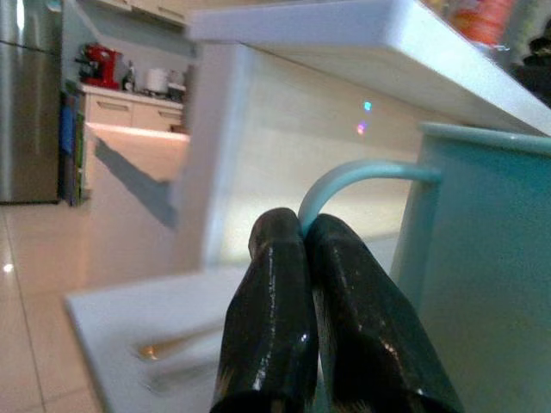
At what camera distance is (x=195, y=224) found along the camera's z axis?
1.565ft

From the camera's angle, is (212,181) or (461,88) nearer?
(461,88)

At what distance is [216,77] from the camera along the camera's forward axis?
1.376 feet

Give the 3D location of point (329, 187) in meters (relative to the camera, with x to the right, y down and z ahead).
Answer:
(0.014, -0.004, 0.091)

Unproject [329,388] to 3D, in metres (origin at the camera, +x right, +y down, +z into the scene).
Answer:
(0.010, 0.034, 0.064)

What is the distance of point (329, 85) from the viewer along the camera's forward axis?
47.1 centimetres

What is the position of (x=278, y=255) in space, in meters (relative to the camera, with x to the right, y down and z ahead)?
(0.000, 0.010, 0.069)

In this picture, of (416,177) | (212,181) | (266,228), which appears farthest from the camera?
(212,181)

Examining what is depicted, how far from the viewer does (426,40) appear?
0.884ft

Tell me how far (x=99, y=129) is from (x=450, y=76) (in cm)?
80.2

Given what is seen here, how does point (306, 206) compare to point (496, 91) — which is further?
point (496, 91)

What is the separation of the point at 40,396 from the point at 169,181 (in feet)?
2.763

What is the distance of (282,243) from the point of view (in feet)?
0.241

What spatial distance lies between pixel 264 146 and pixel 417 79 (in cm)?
18.9

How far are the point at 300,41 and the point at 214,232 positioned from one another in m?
0.243

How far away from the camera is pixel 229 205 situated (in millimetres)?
436

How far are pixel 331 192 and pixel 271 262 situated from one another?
0.033m

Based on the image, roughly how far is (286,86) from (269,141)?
7.0 centimetres

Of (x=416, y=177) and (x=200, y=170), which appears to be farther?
(x=200, y=170)

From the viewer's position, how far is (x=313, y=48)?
326 millimetres

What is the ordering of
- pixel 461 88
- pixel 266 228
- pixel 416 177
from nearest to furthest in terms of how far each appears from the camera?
pixel 266 228, pixel 416 177, pixel 461 88

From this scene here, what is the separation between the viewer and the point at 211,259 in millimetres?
452

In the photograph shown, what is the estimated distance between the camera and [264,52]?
1.290 feet
